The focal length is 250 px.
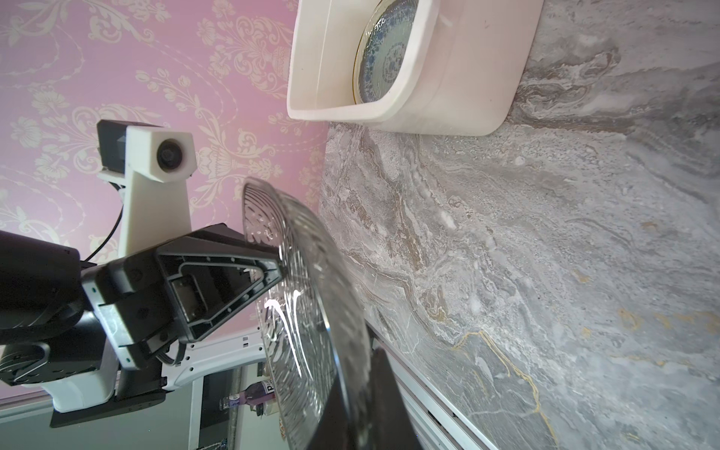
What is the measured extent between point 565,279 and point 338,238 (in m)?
0.465

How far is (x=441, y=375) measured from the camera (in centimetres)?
36.3

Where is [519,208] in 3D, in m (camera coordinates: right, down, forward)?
(0.179, -0.011, 0.287)

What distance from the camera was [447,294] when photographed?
36.1cm

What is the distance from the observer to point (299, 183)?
0.785 m

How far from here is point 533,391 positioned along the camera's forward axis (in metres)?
0.267

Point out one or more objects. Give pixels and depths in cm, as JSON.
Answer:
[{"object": "blue-patterned plate", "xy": [383, 62], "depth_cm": 41.8}]

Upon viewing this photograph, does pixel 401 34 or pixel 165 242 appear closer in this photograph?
pixel 165 242

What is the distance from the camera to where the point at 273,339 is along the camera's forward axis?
0.644 feet

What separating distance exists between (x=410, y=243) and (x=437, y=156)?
139mm

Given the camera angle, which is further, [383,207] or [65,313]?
[383,207]

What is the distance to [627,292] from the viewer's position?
0.213 meters

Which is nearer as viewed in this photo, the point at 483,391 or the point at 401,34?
the point at 483,391

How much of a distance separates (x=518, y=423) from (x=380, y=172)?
0.399 metres

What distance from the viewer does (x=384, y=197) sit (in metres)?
0.488

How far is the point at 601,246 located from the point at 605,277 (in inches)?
1.01

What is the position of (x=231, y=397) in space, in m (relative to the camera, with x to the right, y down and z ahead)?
(-0.366, 0.468, 0.708)

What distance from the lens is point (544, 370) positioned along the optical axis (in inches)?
10.23
